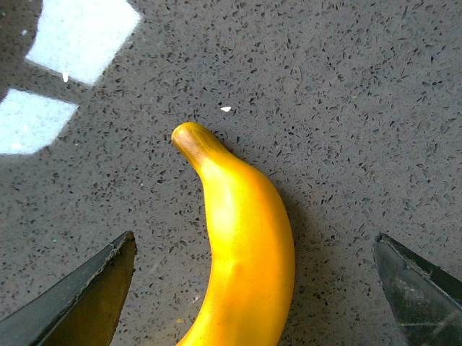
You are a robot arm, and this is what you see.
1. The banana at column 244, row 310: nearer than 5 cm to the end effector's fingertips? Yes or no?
yes
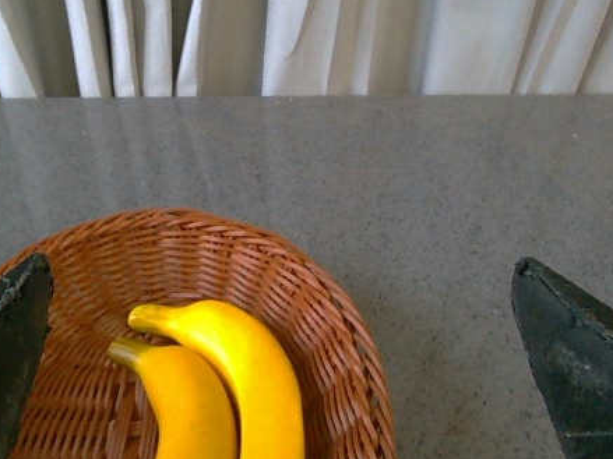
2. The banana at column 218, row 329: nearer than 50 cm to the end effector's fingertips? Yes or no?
yes
